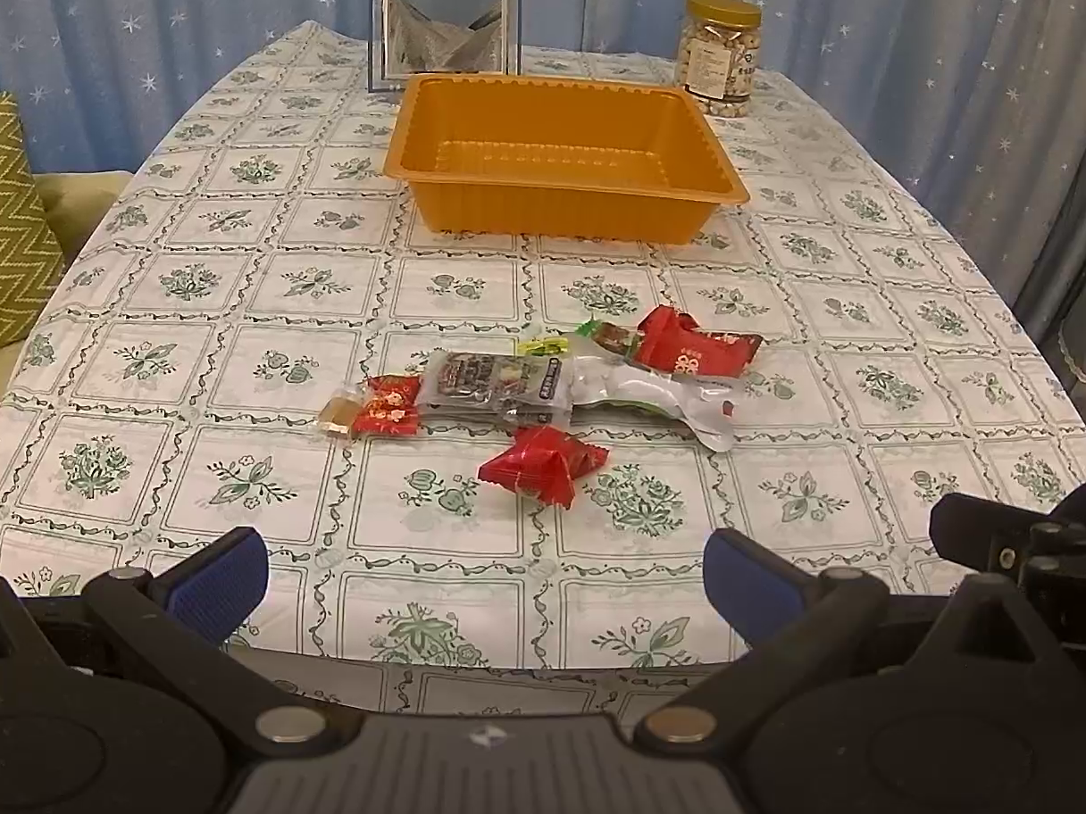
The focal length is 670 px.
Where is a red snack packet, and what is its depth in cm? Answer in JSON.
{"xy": [546, 461], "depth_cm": 31.0}
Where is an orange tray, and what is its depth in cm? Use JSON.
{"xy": [496, 155], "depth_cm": 61.2}
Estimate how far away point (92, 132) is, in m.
1.064
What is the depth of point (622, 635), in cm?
28.4
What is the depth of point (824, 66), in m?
0.987
